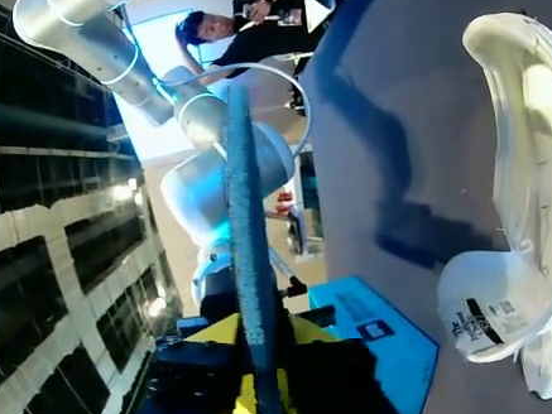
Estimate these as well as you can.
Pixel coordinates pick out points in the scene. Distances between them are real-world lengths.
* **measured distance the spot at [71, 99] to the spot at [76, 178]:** 1.76 m.
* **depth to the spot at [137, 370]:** 4.80 m.
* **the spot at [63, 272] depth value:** 3.54 m.
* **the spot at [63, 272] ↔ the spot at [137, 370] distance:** 3.03 m.
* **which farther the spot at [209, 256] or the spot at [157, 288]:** The spot at [157, 288].
